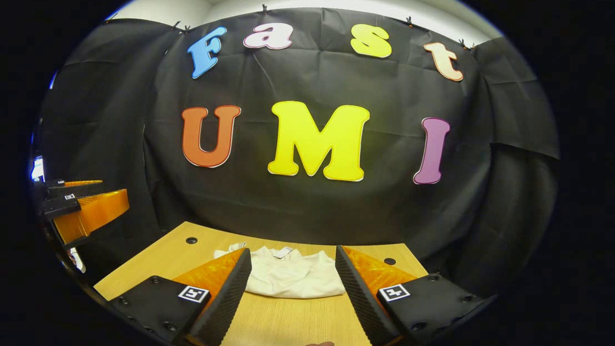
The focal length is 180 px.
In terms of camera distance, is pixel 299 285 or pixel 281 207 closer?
pixel 299 285

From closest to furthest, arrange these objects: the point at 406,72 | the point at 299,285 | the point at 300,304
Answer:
the point at 300,304 < the point at 299,285 < the point at 406,72

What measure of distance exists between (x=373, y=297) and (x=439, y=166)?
32.76 inches

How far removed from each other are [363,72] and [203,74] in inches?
30.51

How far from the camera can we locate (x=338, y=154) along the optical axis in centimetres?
67.1

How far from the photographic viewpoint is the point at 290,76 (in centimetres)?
65.7

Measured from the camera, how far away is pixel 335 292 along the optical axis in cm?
43.5

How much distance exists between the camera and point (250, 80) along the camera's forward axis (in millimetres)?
666

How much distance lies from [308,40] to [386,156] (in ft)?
2.360

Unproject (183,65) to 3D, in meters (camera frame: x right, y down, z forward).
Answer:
(-0.679, -0.683, 0.640)

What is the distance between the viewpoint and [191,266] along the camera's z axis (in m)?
0.447

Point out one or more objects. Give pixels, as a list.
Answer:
- wooden table (293, 327)

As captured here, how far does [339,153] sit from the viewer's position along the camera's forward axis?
671 millimetres

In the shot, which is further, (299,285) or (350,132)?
(350,132)

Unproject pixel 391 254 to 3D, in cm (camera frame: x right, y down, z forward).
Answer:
(38.7, 41.6, 66.9)

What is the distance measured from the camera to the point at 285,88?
66.0 centimetres

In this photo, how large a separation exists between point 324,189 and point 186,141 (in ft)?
2.236

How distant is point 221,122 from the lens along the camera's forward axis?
2.244 feet
